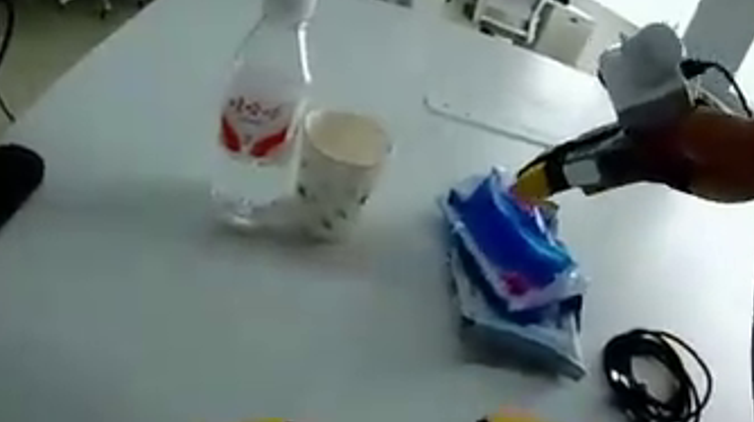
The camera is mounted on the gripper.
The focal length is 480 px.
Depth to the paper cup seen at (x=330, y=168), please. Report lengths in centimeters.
31.1 centimeters
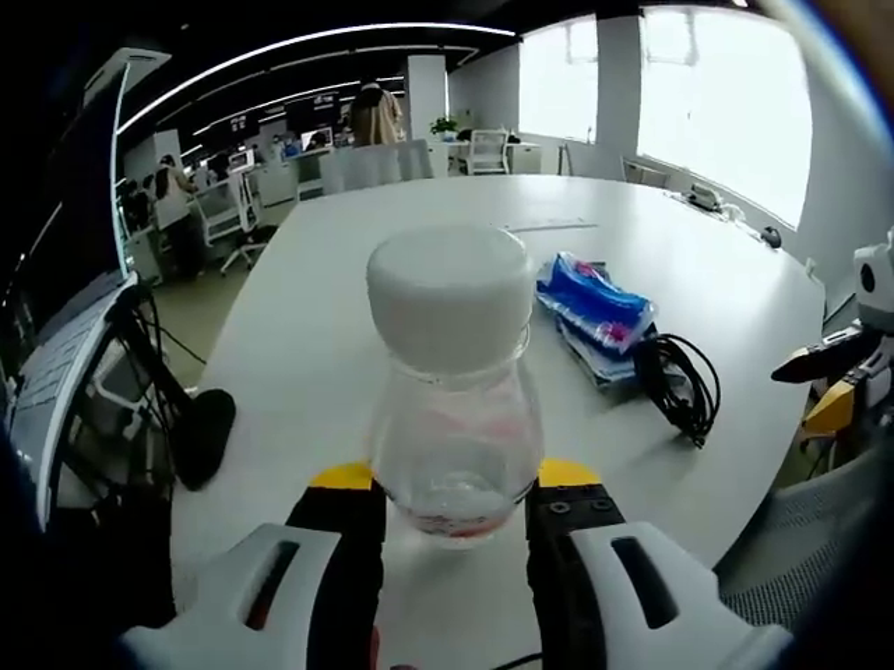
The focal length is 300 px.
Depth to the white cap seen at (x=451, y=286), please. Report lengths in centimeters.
4.7 centimeters
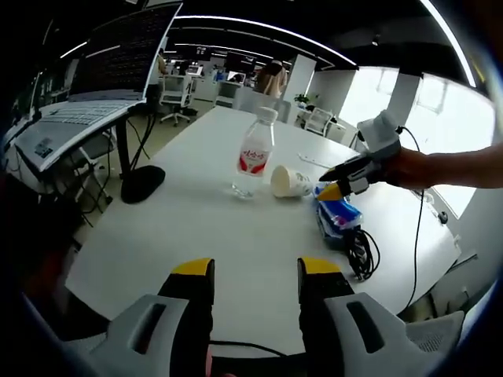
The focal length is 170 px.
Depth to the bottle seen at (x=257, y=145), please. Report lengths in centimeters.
26.3 centimeters
